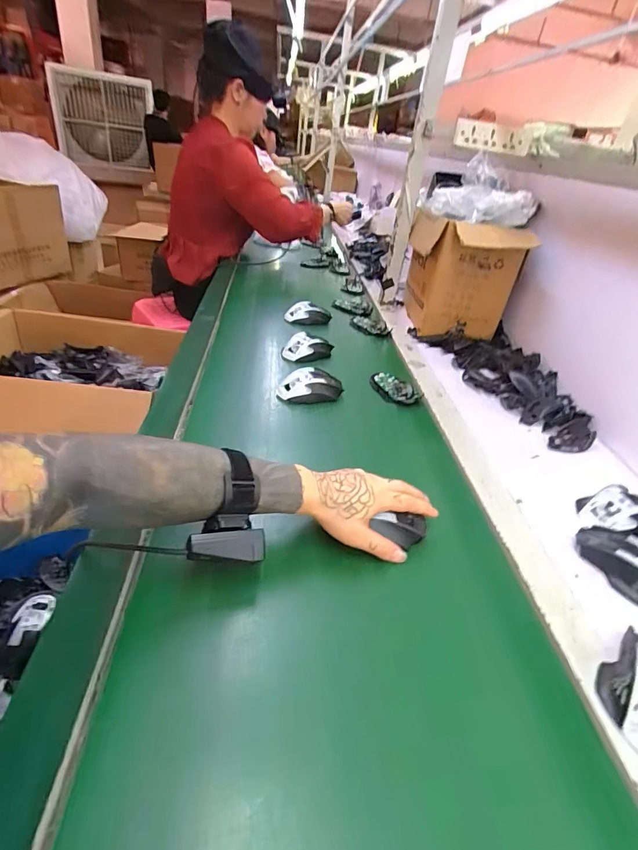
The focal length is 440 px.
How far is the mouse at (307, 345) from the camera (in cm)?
88.5
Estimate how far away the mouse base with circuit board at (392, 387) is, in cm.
81.1
